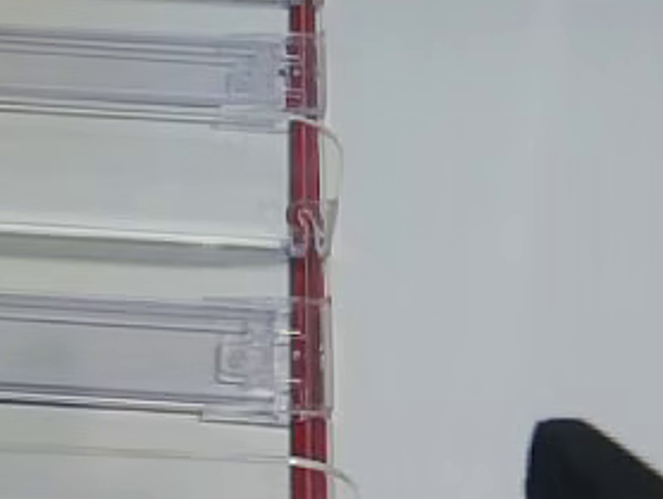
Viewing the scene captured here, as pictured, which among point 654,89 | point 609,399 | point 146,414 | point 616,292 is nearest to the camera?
point 146,414

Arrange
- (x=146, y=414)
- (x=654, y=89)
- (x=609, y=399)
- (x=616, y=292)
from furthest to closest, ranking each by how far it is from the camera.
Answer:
(x=654, y=89) > (x=616, y=292) > (x=609, y=399) > (x=146, y=414)

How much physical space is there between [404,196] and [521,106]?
6.3 centimetres

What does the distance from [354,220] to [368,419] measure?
0.072 m

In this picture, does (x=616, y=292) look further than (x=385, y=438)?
Yes

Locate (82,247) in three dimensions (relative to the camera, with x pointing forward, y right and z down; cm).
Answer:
(35.4, -7.7, -0.1)

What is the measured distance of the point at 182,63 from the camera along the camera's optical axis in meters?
0.408

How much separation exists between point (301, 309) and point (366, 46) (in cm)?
12.1

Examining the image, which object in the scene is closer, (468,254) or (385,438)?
(385,438)

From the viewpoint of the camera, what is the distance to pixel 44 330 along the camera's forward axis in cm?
33.4

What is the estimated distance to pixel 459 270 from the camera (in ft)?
1.209

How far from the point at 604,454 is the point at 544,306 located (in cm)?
25.6

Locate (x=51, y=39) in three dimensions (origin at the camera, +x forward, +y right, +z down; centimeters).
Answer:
(40.8, -10.0, -7.5)

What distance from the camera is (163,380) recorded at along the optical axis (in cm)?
32.9

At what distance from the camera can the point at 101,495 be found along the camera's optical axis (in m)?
0.305

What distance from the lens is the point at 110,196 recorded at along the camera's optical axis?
1.206ft

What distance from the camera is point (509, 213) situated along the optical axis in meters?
0.386

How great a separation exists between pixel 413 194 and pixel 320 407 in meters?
0.088

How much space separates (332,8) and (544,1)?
8.3cm

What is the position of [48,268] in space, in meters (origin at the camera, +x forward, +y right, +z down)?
(0.348, -0.086, 0.006)

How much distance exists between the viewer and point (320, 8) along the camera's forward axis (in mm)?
436

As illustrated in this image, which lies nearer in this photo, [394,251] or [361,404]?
[361,404]

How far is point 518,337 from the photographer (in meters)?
0.356
